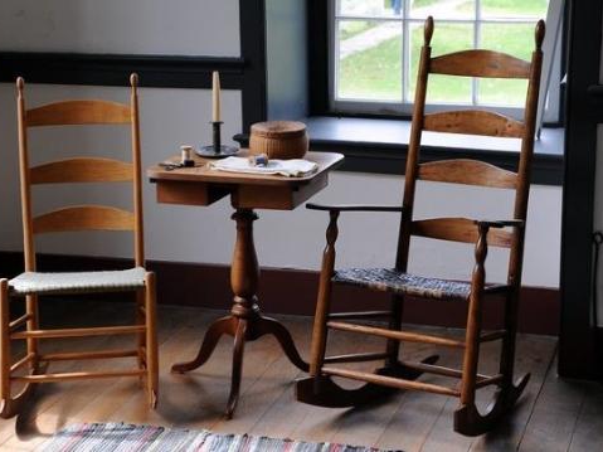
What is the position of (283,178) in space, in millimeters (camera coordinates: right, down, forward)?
(-54, -146, 4012)

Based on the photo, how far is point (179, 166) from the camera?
4.17 metres

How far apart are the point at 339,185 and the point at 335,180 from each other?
2 cm

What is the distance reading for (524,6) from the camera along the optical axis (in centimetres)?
506

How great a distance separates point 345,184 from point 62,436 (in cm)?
158

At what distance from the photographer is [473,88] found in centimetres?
522

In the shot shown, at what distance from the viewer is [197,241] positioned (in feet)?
17.3

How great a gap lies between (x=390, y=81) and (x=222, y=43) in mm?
725

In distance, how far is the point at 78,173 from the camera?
442cm

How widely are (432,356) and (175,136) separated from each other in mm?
1345

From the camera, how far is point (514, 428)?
13.6 ft

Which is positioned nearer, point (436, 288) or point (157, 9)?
point (436, 288)

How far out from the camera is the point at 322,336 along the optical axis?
165 inches

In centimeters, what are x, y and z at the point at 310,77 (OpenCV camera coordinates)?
(4, -62, 545)

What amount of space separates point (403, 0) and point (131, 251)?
1.49 m

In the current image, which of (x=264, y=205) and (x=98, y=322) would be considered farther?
(x=98, y=322)

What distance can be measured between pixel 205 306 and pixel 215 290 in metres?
0.09

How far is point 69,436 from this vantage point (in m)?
4.04

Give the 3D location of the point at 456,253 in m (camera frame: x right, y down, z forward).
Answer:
(0.58, 0.10, 4.96)

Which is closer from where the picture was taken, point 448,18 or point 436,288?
point 436,288

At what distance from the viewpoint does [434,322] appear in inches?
199
